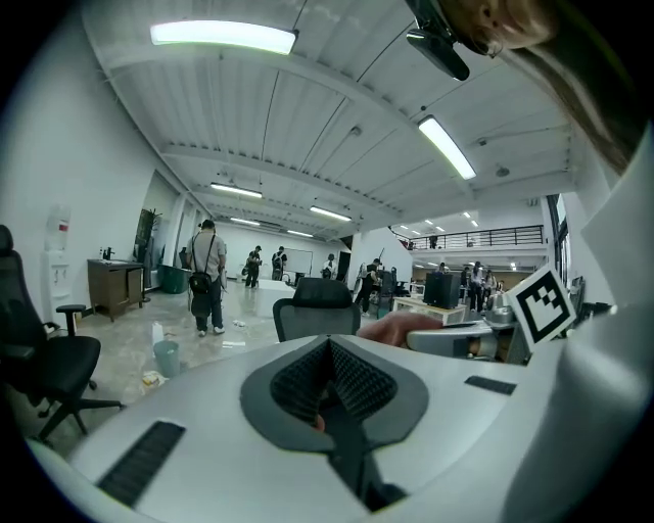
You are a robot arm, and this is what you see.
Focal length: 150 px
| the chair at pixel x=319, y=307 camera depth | 85.2 cm |
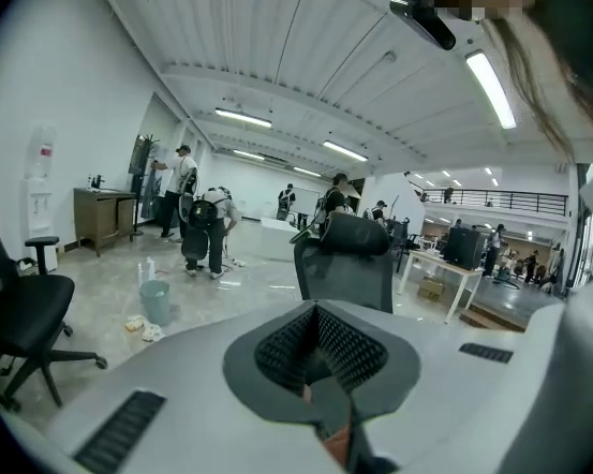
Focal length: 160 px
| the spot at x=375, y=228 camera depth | 69.3 cm |
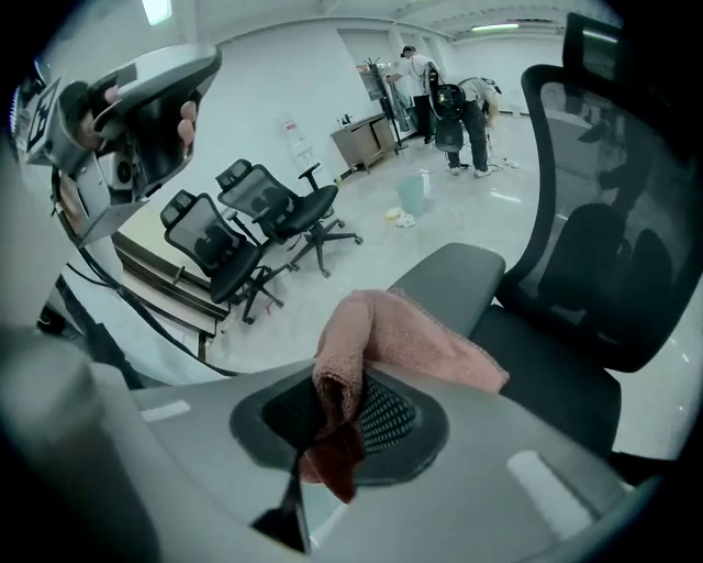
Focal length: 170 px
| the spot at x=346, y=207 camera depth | 191.8 cm |
